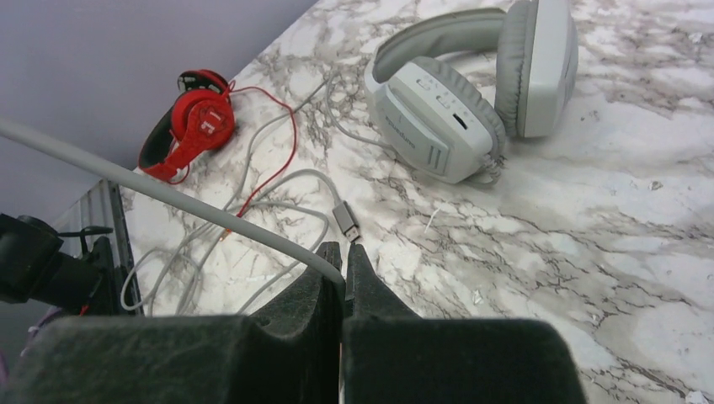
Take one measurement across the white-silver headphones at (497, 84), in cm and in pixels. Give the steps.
Physical size ≈ 16.2 cm
Endpoints: (373, 121), (577, 61)
Apparent size = √((577 − 373)² + (121 − 61)²) = 213 px
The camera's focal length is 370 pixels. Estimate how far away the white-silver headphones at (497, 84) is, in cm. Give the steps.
Depth = focal length × physical size / apparent size = 370 × 16.2 / 213 = 28.1 cm
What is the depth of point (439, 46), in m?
0.40
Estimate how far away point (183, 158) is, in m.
0.52
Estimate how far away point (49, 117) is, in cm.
61.3
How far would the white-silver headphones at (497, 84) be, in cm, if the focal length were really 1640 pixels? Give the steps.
Depth = focal length × physical size / apparent size = 1640 × 16.2 / 213 = 124.7 cm
